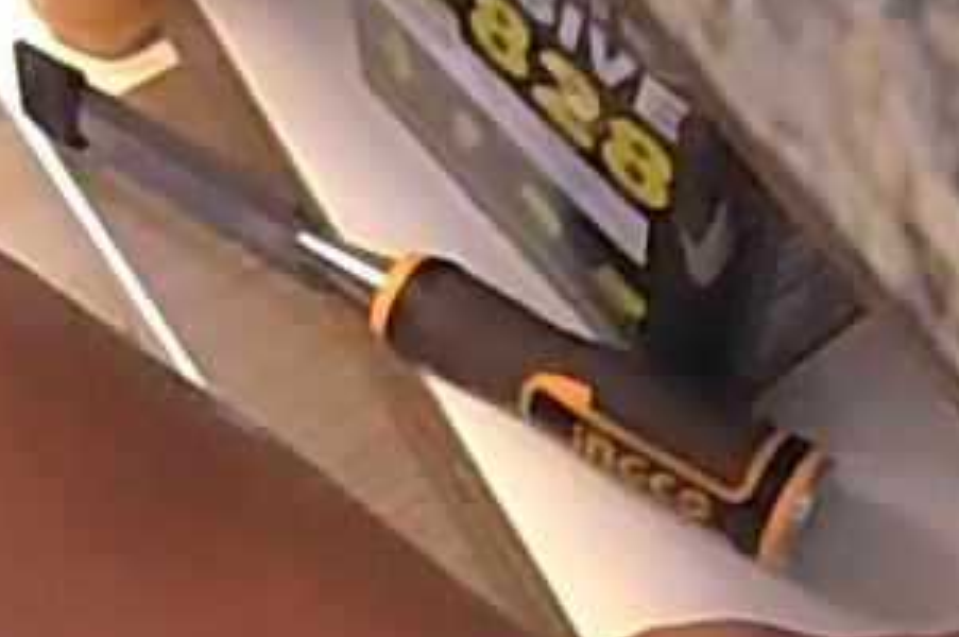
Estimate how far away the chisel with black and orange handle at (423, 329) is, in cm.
57.0
